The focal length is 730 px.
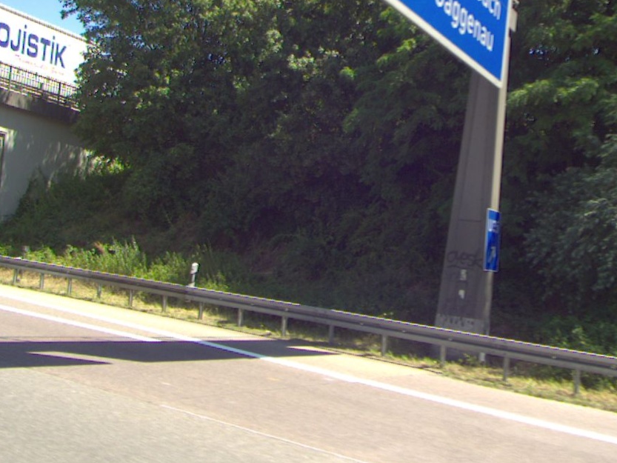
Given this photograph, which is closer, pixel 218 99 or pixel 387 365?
pixel 387 365

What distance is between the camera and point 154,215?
1059 inches

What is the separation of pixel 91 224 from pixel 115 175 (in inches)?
192

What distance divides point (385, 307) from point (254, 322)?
135 inches

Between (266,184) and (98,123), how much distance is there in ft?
27.7

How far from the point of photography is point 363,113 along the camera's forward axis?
19.1 m

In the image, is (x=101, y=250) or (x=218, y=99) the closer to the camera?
(x=101, y=250)

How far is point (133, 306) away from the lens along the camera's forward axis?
65.2 feet

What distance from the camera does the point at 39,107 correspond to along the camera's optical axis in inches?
1263

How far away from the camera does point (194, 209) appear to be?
26908 mm

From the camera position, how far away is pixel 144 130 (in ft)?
87.9

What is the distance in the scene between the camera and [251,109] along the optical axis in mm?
25128

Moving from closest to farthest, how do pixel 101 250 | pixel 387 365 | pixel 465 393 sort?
pixel 465 393, pixel 387 365, pixel 101 250

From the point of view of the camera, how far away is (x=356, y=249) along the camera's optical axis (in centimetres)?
2143

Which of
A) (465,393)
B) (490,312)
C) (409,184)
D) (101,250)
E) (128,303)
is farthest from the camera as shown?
(101,250)

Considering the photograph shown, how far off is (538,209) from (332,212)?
6340 millimetres

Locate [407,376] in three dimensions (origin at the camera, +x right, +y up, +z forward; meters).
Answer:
(1.70, -2.38, 12.28)

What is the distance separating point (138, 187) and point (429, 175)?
416 inches

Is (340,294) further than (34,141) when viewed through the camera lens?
No

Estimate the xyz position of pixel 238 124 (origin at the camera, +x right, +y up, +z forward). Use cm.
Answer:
(-246, 364, 2650)

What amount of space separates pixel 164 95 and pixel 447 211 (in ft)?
39.7

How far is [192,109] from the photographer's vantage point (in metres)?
26.8

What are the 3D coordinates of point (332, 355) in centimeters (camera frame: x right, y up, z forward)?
(47, -232, 1405)
